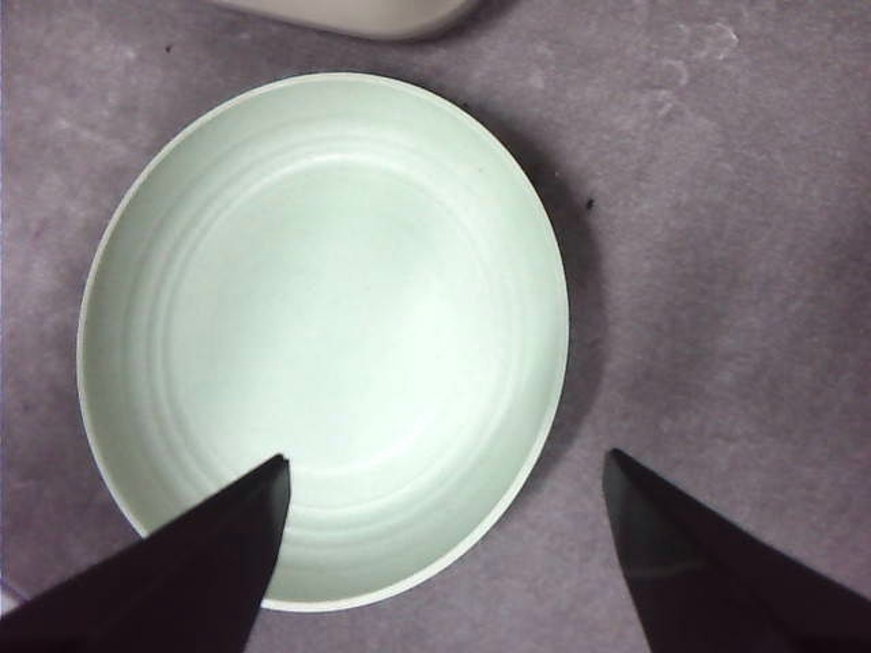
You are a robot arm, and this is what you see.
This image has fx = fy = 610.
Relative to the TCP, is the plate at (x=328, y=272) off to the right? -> no
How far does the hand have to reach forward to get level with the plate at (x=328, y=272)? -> 5.6 in.
